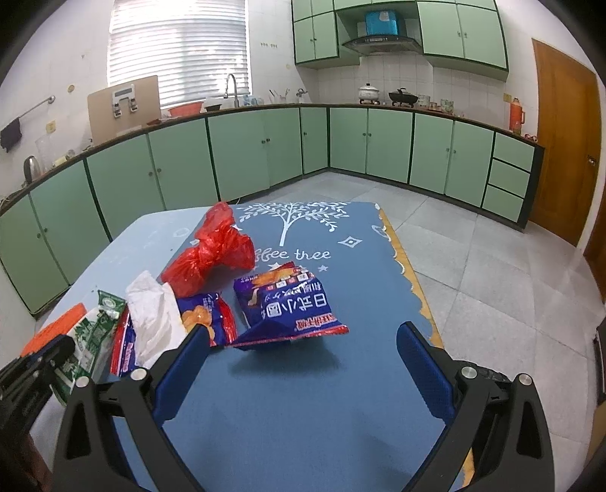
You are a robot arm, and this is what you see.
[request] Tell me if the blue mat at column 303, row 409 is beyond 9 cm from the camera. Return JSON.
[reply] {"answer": true}
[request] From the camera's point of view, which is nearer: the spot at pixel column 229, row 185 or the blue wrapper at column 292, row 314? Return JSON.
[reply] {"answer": "blue wrapper at column 292, row 314"}
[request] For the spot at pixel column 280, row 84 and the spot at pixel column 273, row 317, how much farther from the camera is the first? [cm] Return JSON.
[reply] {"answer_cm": 194.8}
